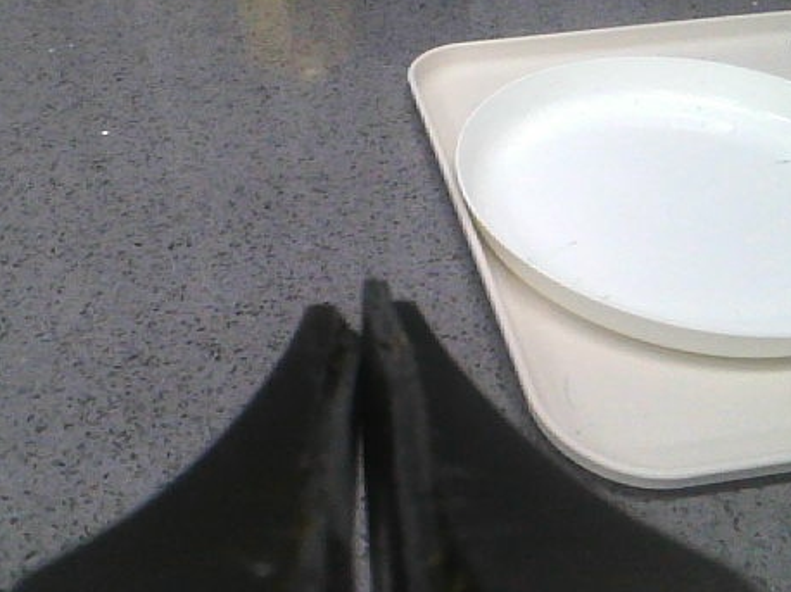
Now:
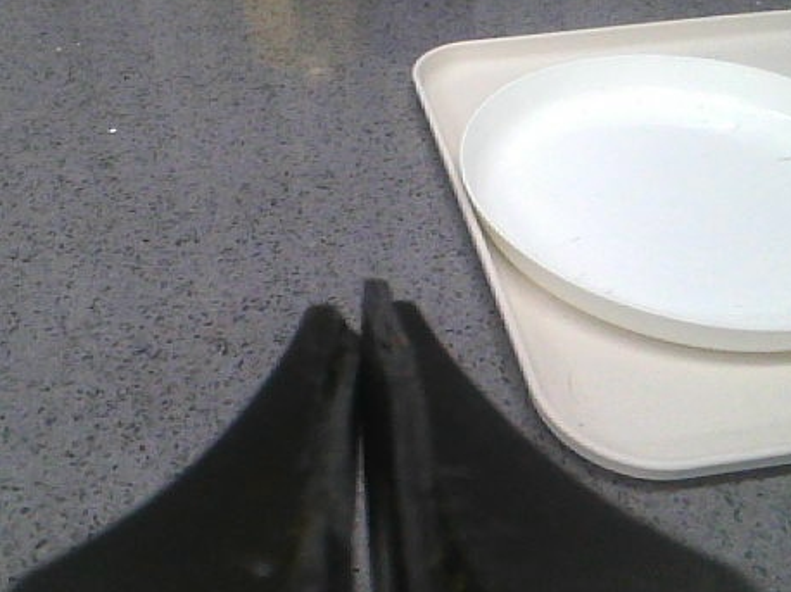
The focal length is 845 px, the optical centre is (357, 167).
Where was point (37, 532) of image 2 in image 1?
[26, 543]
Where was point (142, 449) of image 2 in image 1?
[133, 458]
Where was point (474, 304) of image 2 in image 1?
[469, 309]
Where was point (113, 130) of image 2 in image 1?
[105, 132]
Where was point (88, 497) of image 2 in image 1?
[79, 507]
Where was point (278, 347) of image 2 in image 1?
[272, 353]
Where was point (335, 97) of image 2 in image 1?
[330, 99]
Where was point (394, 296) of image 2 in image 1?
[393, 296]
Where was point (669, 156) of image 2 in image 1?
[666, 158]
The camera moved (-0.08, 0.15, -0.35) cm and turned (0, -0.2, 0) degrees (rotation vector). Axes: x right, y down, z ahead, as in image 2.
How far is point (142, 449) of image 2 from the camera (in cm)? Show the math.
Match in image 1: (133, 458)
Lens distortion: small
Without the rotation = (133, 458) rotated by (0, 0.2, 0) degrees = (136, 458)
Disparity in y = 458 - 449 = 9 px, too small to triangulate
Depth by eye: about 26.5 cm
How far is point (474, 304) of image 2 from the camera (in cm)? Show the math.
Match in image 1: (469, 309)
Lens distortion: small
Without the rotation = (469, 309) rotated by (0, 0.2, 0) degrees = (472, 309)
Disparity in y = 309 - 304 = 5 px, too small to triangulate
Depth by eye: about 31.2 cm
